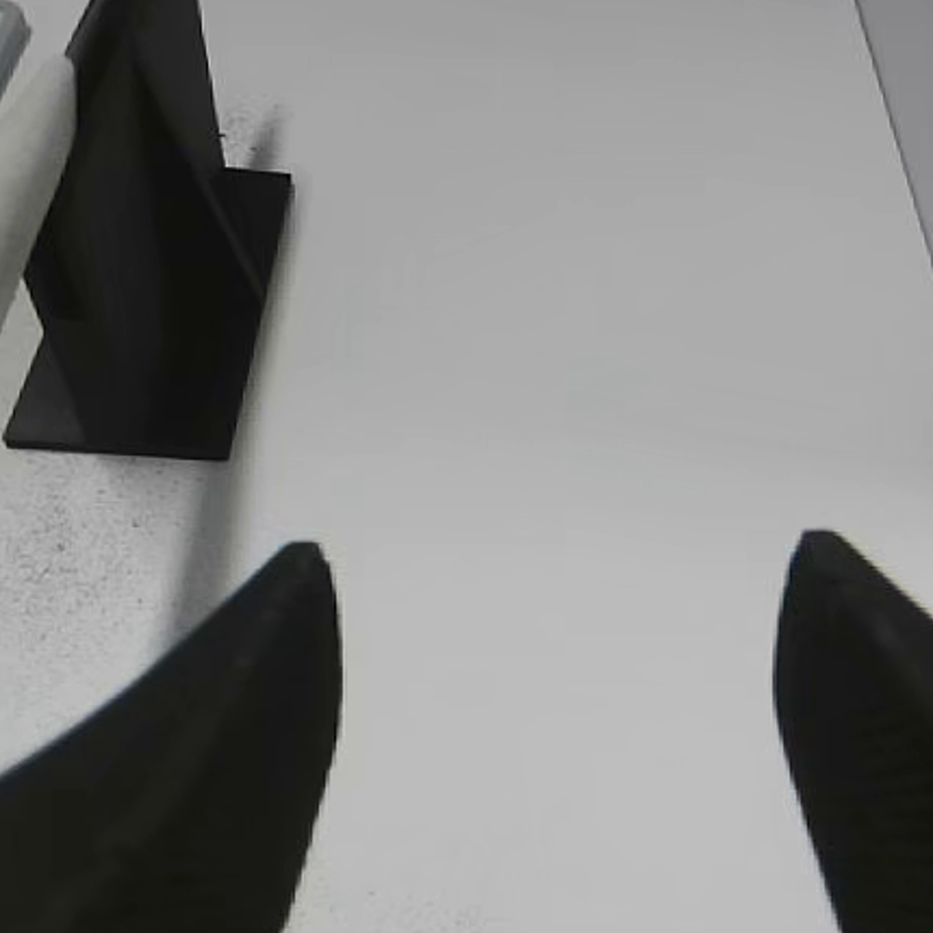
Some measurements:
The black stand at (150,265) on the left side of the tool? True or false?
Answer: true
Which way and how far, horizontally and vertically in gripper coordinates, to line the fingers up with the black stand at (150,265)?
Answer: The gripper should go 5.7 inches left and 1.6 inches down.
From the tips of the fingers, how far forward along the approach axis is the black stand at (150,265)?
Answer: 10.8 inches more.
